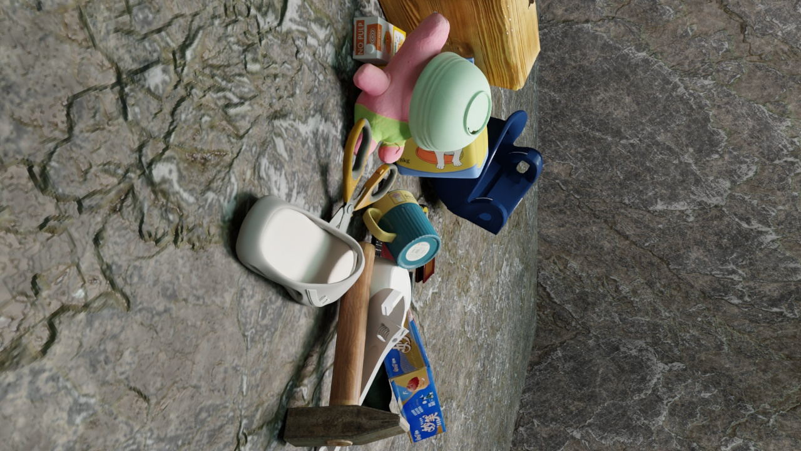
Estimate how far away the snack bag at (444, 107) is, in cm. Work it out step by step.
Endpoints: (444, 52), (444, 178)
True size ≈ 21.9 cm
Apparent size = 178 − 52 = 126 px
Focal length ≈ 570 px
Depth = focal length × true size ÷ apparent size = 570 × 21.9 ÷ 126 = 99.1 cm
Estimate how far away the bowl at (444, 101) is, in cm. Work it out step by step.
Endpoints: (449, 51), (449, 152)
True size ≈ 14.9 cm
Apparent size = 152 − 51 = 101 px
Depth = focal length × true size ÷ apparent size = 570 × 14.9 ÷ 101 = 84.1 cm
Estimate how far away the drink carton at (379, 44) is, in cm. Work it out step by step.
Endpoints: (353, 36), (406, 36)
True size ≈ 8.2 cm
Apparent size = 406 − 353 = 53 px
Depth = focal length × true size ÷ apparent size = 570 × 8.2 ÷ 53 = 88.2 cm
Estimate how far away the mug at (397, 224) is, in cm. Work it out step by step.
Endpoints: (379, 199), (431, 260)
True size ≈ 12.8 cm
Apparent size = √((431 − 379)² + (260 − 199)²) = 80 px
Depth = focal length × true size ÷ apparent size = 570 × 12.8 ÷ 80 = 91.2 cm
